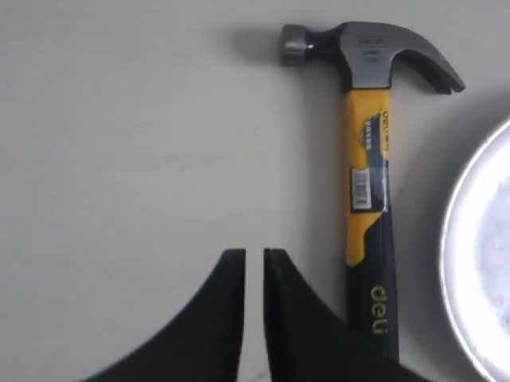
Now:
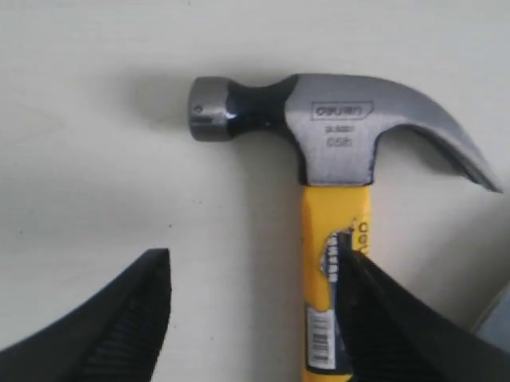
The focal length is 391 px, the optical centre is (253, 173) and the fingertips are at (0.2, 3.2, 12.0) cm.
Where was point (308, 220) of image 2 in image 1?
[352, 110]
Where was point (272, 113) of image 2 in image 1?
[330, 44]
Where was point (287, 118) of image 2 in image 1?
[341, 46]
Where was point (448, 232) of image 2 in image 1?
[433, 129]
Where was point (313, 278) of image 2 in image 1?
[356, 148]
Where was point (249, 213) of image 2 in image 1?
[307, 120]
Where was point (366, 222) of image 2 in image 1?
[387, 111]
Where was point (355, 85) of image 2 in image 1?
[379, 27]
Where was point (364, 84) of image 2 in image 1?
[384, 27]
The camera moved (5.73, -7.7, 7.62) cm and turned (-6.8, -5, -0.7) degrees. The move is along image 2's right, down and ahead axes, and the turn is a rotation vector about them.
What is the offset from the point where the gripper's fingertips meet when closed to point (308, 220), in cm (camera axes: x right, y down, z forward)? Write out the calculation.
Same point in image 1: (352, 110)
Lens distortion: small
Without the rotation = (352, 110) rotated by (6.8, 5, 0.7) degrees = (394, 60)
Disparity in y = 60 - 220 = -160 px
Pixels from centre = 60 - 173 = -113 px
Depth = (focal length × move down - pixels from centre × move ahead) / disparity = (391 × (-7.7) - (-113) × 7.62) / (-160) = (-3010.7 - (-861.06)) / (-160) = -2149.64 / (-160) = 13.4 cm
Right of the camera = (x - centre x) × depth / focal length = (308 - 253) × 13.4 / 391 = 1.9 cm
Down from the camera = (y - centre y) × depth / focal length = (220 - 173) × 13.4 / 391 = 1.6 cm
From the fingertips = (right, down, depth) - fingertips = (1.9, 1.6, 13.4) - (0.2, 3.2, 12.0) = (1.7, -1.6, 1.4) cm
Between the fingers? no
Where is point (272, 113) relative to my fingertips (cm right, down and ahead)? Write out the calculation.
Same point in image 1: (330, 44)
Lens distortion: small
Without the rotation = (330, 44) rotated by (6.8, 5, 0.7) degrees = (373, -12)
Disparity in y = -12 - 113 = -125 px
Pixels from centre = -12 - 173 = -185 px
Depth = (focal length × move down - pixels from centre × move ahead) / disparity = (391 × (-7.7) - (-185) × 7.62) / (-125) = (-3010.7 - (-1409.7)) / (-125) = -1601 / (-125) = 12.8 cm
Right of the camera = (x - centre x) × depth / focal length = (272 - 253) × 12.8 / 391 = 0.6 cm
Down from the camera = (y - centre y) × depth / focal length = (113 - 173) × 12.8 / 391 = -2.0 cm
From the fingertips = (right, down, depth) - fingertips = (0.6, -2.0, 12.8) - (0.2, 3.2, 12.0) = (0.4, -5.2, 0.8) cm
Between the fingers? no
